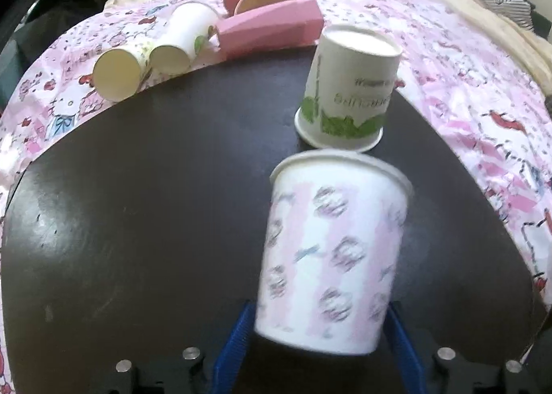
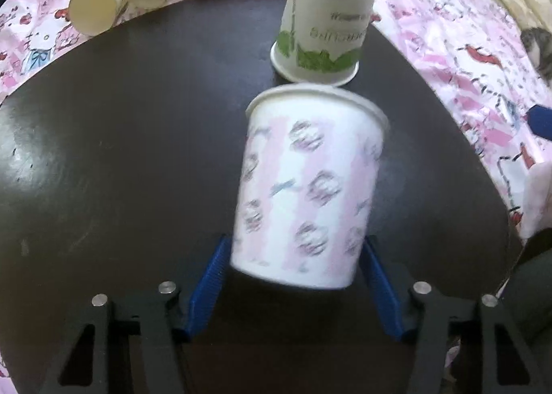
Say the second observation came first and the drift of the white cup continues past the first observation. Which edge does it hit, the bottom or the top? The bottom
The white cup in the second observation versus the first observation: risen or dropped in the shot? Risen
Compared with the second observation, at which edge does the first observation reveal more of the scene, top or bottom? Top
